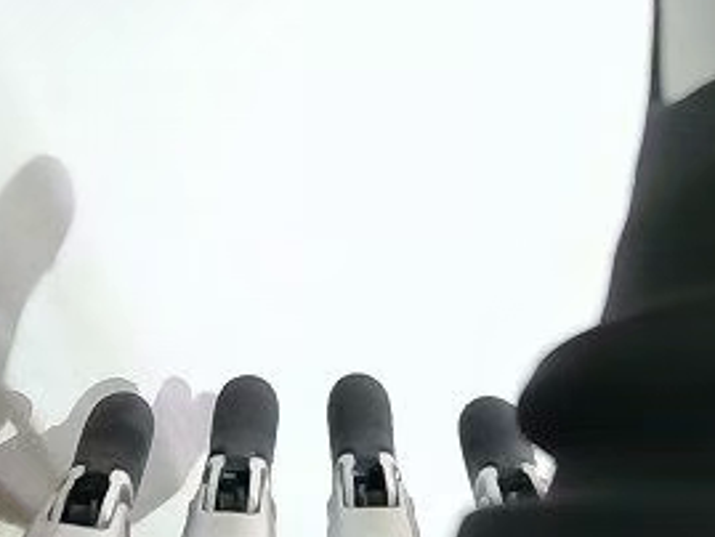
Operator: Where along the depth axis is the spot at [35, 288], counting from the camera?
Robot: 23.4 centimeters.
Operator: How far are the spot at [86, 221] and the spot at [57, 315] from each other?
Robot: About 2.9 centimeters apart.
Operator: How far away does the spot at [86, 221] sit from the point where this was shot?
Robot: 24.2 centimeters from the camera.
Operator: The spot at [1, 285] closer than 10 centimeters to the lens?
Robot: No
